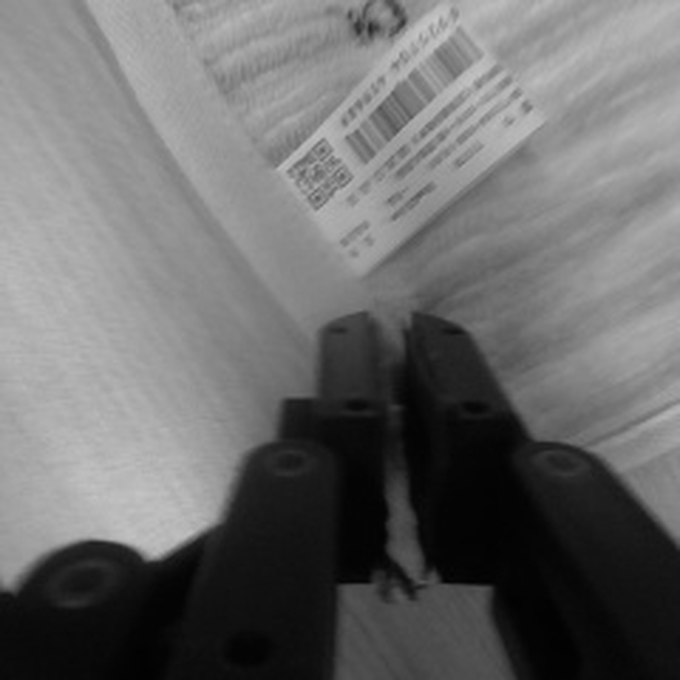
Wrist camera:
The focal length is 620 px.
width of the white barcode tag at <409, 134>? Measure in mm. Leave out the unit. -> 30
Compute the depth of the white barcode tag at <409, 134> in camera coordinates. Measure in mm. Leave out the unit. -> 121
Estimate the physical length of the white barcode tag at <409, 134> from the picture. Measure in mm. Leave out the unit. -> 48
